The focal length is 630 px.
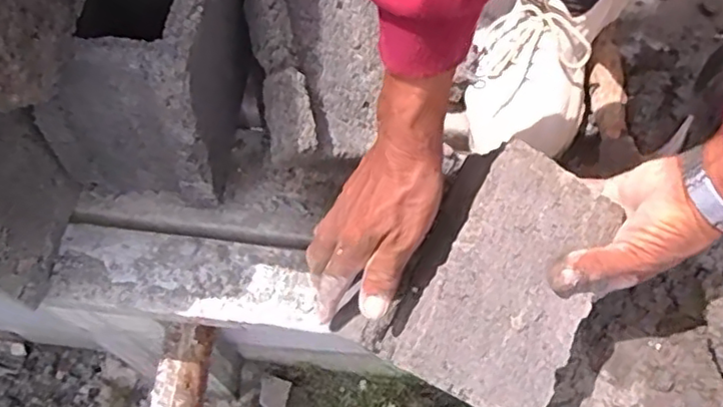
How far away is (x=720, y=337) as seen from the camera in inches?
20.26

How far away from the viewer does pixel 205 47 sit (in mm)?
481

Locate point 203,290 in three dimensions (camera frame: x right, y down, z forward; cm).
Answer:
(-14.2, 7.9, 57.7)

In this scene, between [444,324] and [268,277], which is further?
[268,277]

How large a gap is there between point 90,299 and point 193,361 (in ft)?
0.355

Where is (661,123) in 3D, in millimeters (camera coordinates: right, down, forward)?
(278, -74, 579)

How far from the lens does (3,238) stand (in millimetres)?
496

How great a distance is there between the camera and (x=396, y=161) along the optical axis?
0.426m

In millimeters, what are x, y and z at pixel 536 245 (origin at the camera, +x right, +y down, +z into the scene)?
(127, 30, 453)

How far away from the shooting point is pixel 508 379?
1.453ft

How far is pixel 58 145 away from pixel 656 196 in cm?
46.3

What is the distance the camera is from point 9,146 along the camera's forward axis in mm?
494

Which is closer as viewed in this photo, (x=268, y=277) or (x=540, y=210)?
(x=540, y=210)

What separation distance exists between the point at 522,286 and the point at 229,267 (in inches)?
10.75

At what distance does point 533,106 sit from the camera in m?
0.603

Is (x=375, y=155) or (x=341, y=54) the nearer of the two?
(x=375, y=155)

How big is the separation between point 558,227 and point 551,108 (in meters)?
0.183

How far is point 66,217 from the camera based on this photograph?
1.970ft

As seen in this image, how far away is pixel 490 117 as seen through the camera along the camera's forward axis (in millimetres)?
614

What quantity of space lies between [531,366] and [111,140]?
14.90 inches

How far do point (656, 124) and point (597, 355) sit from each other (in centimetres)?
22.0
